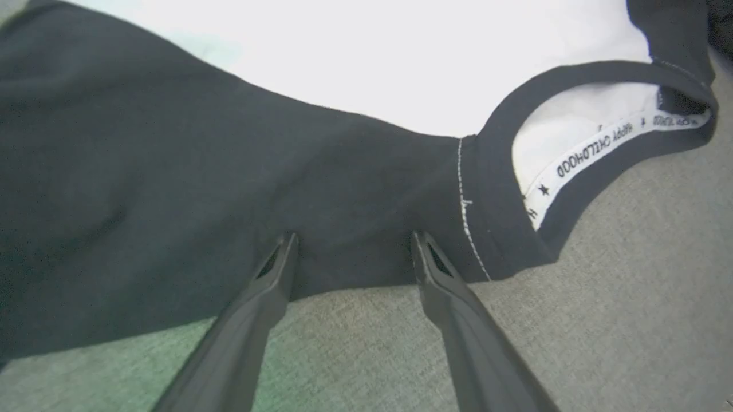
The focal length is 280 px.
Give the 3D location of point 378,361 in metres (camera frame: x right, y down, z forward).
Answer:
(0.005, 0.055, 0.095)

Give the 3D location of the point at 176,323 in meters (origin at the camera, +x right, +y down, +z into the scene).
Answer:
(-0.059, 0.039, 0.088)

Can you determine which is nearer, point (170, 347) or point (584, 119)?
point (170, 347)

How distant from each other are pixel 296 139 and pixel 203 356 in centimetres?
7.3

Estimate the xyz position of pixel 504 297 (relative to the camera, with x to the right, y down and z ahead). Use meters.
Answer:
(0.054, 0.038, 0.108)

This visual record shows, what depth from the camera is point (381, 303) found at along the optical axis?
0.10 m

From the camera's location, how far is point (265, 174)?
0.331 ft

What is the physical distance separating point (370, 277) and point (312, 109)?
0.222 ft

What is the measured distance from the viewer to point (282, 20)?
0.373 ft

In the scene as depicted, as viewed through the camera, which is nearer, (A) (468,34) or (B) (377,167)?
(B) (377,167)

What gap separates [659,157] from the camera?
0.14 metres

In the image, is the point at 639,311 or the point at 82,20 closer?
the point at 82,20

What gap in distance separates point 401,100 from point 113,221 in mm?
113

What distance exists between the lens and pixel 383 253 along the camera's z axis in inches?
4.10

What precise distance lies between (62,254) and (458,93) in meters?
0.16

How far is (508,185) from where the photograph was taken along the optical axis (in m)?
0.12

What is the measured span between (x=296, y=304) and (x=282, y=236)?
2.4cm

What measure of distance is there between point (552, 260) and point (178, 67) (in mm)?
163

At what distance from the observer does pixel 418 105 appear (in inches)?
4.82

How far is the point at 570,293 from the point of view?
0.11 metres

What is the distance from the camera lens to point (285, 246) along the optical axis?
0.09m
